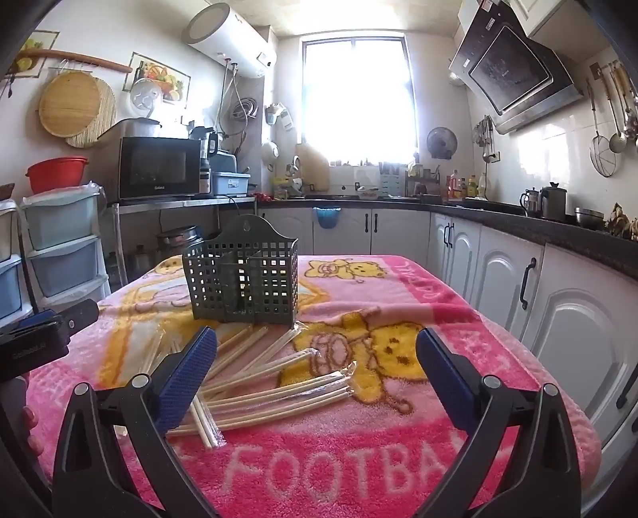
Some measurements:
1. Is the point at (270, 307) nearer to the point the photo was taken from than the point at (202, 338)?
no
2. Is the point at (282, 184) nearer to the point the photo was taken from than the point at (432, 263)?
no
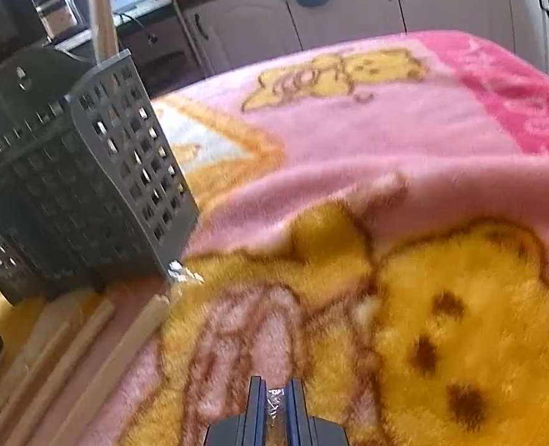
3. Is the point at (270, 220) nearer to the point the photo was taken from than the point at (123, 108)?
no
4. Is the point at (101, 44) nearer to the point the photo was taken from than the point at (79, 248)?
yes
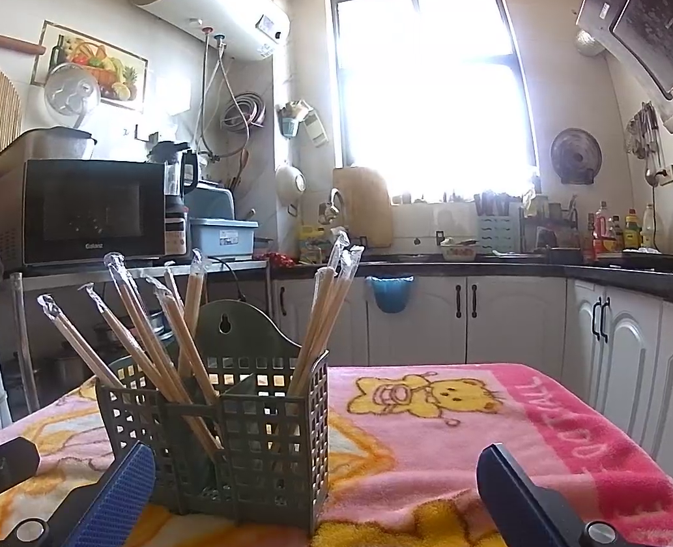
5. Is the point at (46, 102) nearer to the point the photo was taken from than the point at (133, 413)?
no
6. Is the point at (590, 231) nearer to the point the photo was taken from than the point at (68, 145)?
no
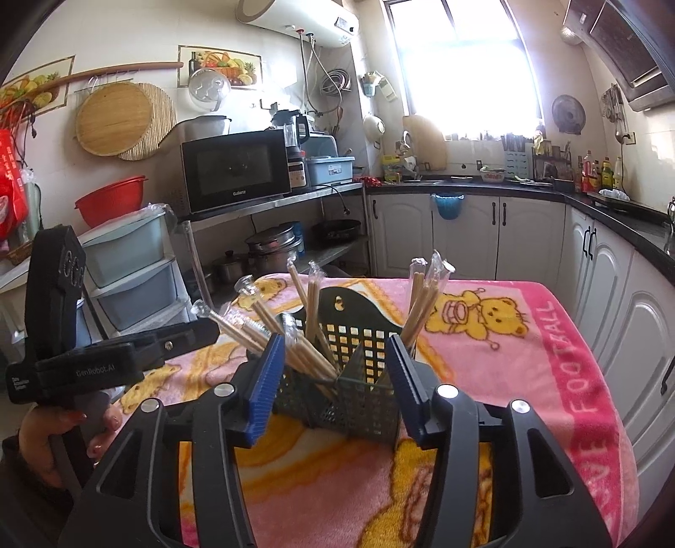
7. Is the point at (155, 321) nearer to the point the photo was taken from than the point at (197, 431)?
no
8. Is the point at (164, 417) nearer to the point the photo was taken from than the point at (302, 315)?
yes
